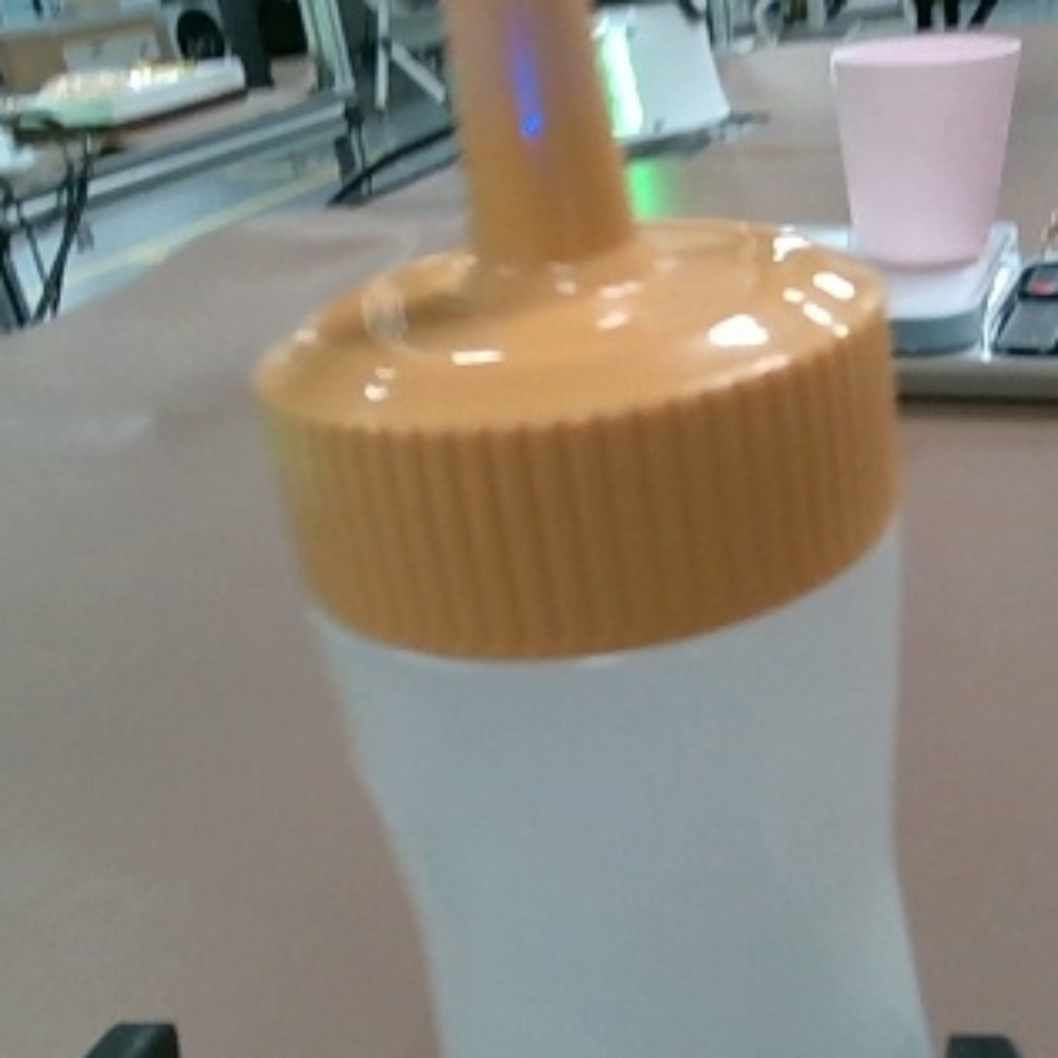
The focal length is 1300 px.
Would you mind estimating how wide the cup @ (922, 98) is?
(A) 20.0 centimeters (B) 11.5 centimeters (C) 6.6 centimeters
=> C
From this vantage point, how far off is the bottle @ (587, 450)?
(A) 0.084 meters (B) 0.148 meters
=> A
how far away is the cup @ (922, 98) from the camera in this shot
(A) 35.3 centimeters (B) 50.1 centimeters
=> B
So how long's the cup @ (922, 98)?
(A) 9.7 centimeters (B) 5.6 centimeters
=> A
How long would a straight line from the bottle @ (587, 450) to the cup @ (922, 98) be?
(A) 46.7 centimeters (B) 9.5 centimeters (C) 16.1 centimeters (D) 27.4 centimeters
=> A
